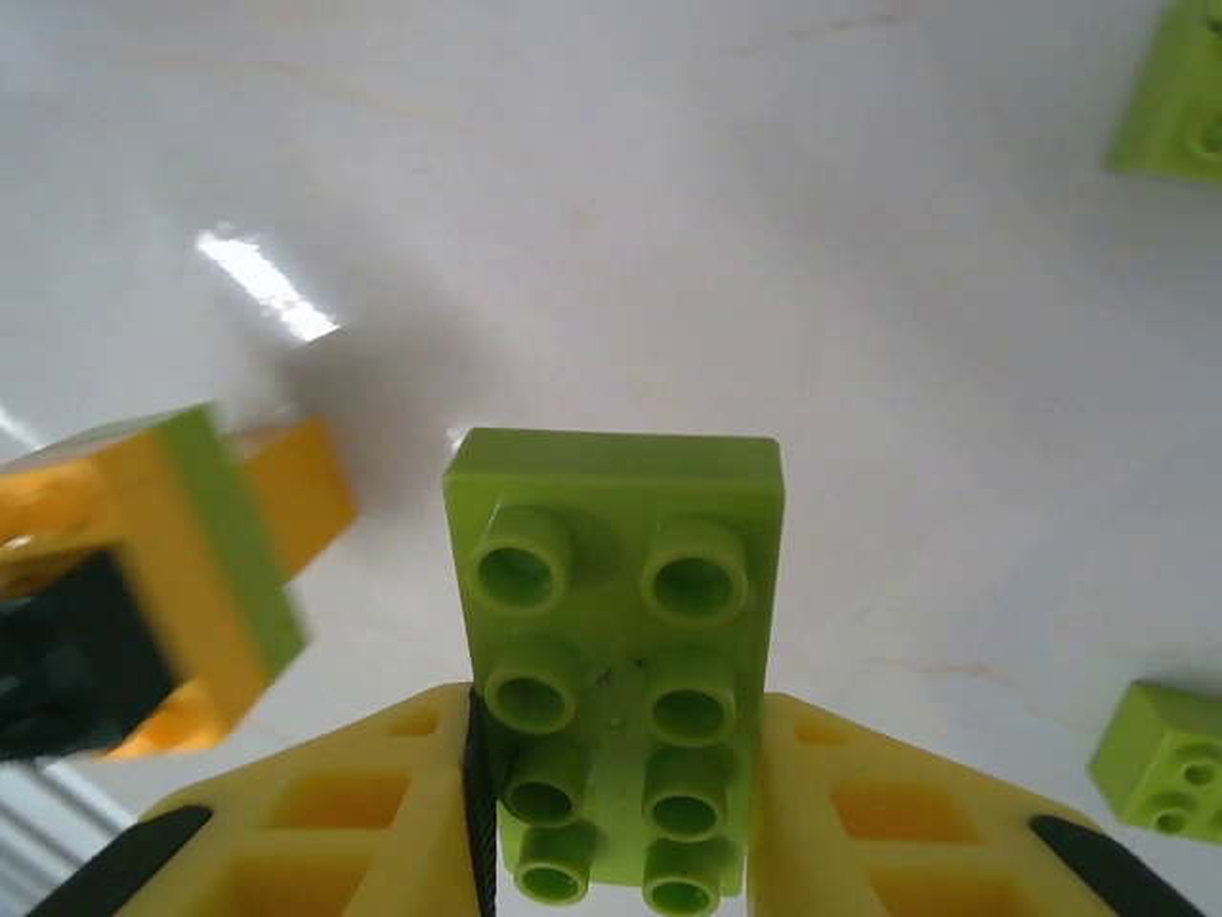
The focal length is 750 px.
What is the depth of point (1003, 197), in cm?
16.3
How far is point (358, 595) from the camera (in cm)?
22.7
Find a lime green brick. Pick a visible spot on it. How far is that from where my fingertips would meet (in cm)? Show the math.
Where the fingertips would meet: at (618, 727), depth ≈ 9.4 cm
Lime green brick: at (617, 554), depth ≈ 7.2 cm
Forward = object depth − fingertip depth = 7.2 − 9.4 = -2.2 cm
Right of the fingertips ≈ 0.0 cm
Down from the fingertips ≈ -2.4 cm
Straight-line distance = √(forward² + right² + down²) = √((-2.2)² + 0.0² + (-2.4)²) = 3.3 cm
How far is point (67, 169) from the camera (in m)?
0.193
